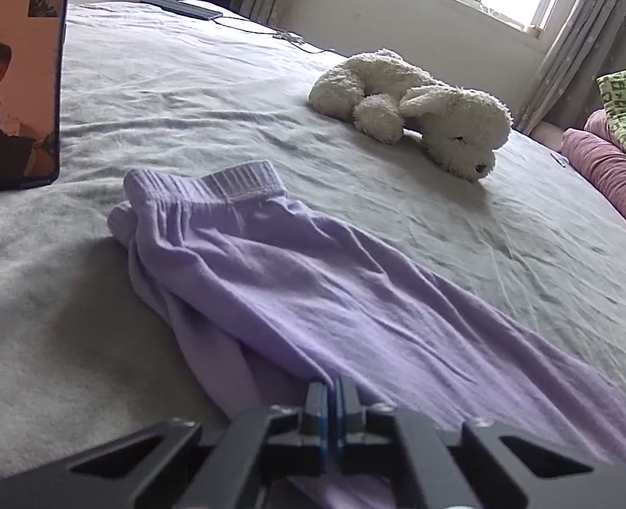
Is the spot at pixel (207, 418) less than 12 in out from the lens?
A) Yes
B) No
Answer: A)
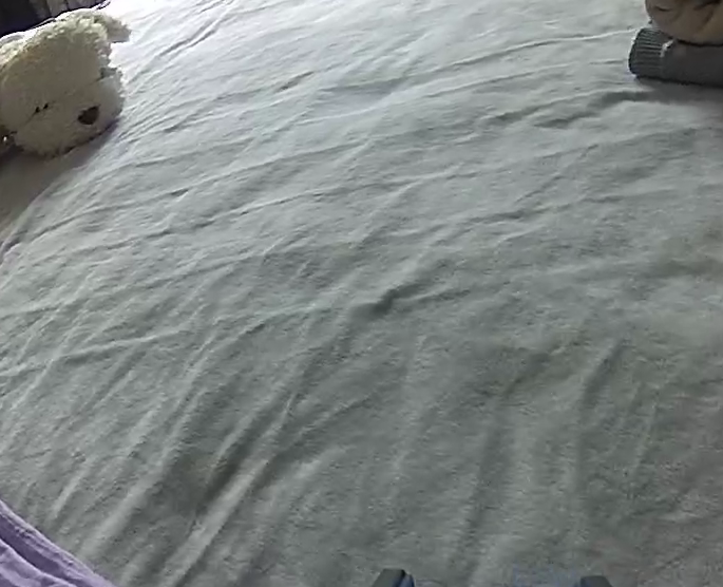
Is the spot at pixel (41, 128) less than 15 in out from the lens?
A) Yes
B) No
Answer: B)
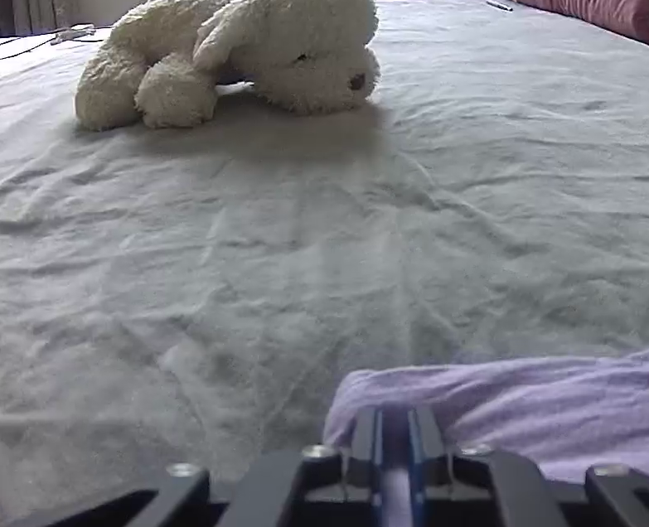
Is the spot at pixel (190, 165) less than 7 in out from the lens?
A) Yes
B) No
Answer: B)
